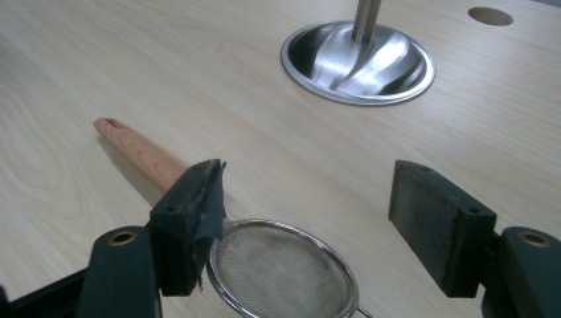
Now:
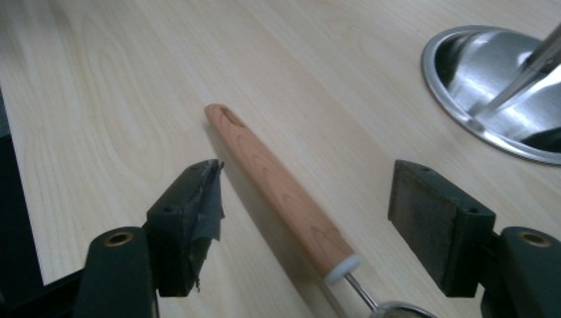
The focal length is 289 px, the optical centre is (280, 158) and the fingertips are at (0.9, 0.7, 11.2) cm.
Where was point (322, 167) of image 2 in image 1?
[201, 147]
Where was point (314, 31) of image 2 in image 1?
[191, 50]
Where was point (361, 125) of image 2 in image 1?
[233, 110]
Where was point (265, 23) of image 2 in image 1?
[148, 52]
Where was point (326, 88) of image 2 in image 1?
[203, 90]
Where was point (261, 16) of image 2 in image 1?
[145, 48]
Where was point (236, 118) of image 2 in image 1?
[120, 124]
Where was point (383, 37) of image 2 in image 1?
[249, 44]
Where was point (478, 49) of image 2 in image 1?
[329, 38]
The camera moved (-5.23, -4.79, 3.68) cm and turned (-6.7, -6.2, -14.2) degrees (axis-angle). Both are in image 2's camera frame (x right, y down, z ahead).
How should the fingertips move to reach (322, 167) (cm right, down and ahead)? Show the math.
Match in image 1: (201, 147)
Lens distortion: small
Corrected for the turn = (201, 147) rotated by (6.7, 6.2, 14.2) degrees = (242, 99)
Disparity in x = 242 - 322 = -80 px
Pixels from centre = 242 - 280 = -38 px
Depth = (focal length * move right - pixels from centre * move ahead) / disparity = (289 * (-5.23) - (-38) * 3.68) / (-80) = (-1511.47 - (-139.84)) / (-80) = -1371.63 / (-80) = 17.1 cm
Right of the camera = (x - centre x) * depth / focal length = (322 - 280) * 17.1 / 289 = 2.5 cm
Down from the camera = (y - centre y) * depth / focal length = (167 - 158) * 17.1 / 289 = 0.5 cm
From the fingertips = (right, down, depth) - fingertips = (2.5, 0.5, 17.1) - (0.9, 0.7, 11.2) = (1.6, -0.2, 5.9) cm
Between the fingers? no
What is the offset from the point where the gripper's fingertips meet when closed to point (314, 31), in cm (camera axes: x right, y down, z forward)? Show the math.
Match in image 1: (191, 50)
Lens distortion: small
Corrected for the turn = (191, 50) rotated by (6.7, 6.2, 14.2) degrees = (254, -3)
Disparity in x = 254 - 314 = -60 px
Pixels from centre = 254 - 280 = -26 px
Depth = (focal length * move right - pixels from centre * move ahead) / disparity = (289 * (-5.23) - (-26) * 3.68) / (-60) = (-1511.47 - (-95.68)) / (-60) = -1415.79 / (-60) = 23.6 cm
Right of the camera = (x - centre x) * depth / focal length = (314 - 280) * 23.6 / 289 = 2.8 cm
Down from the camera = (y - centre y) * depth / focal length = (31 - 158) * 23.6 / 289 = -10.4 cm
From the fingertips = (right, down, depth) - fingertips = (2.8, -10.4, 23.6) - (0.9, 0.7, 11.2) = (1.9, -11.1, 12.4) cm
Between the fingers? no
